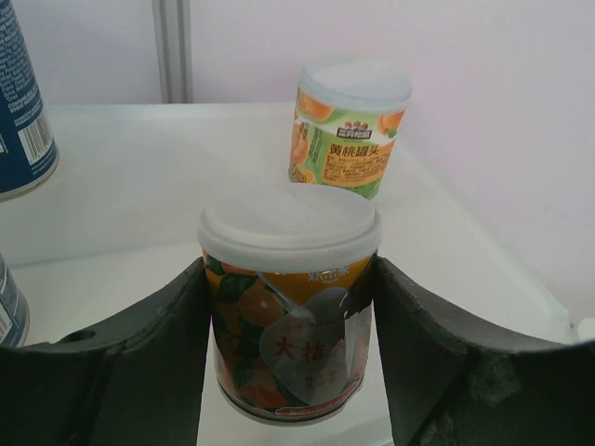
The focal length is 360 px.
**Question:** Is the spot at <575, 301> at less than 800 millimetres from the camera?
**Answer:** yes

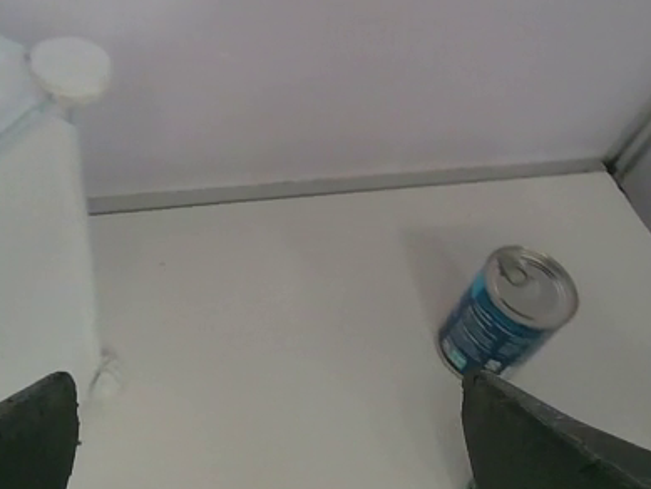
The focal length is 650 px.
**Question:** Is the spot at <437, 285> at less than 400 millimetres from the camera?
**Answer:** no

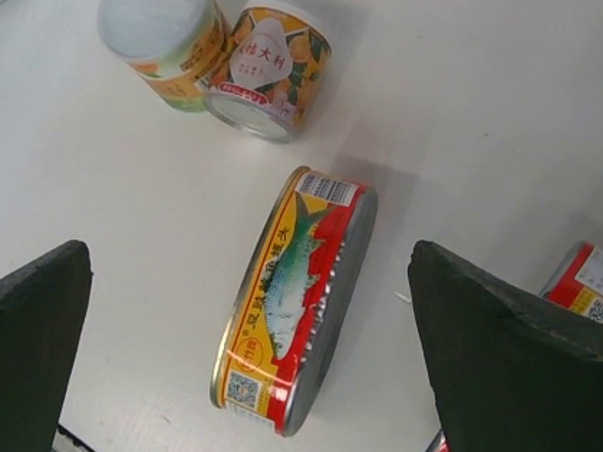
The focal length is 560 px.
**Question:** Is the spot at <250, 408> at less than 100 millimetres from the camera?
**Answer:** no

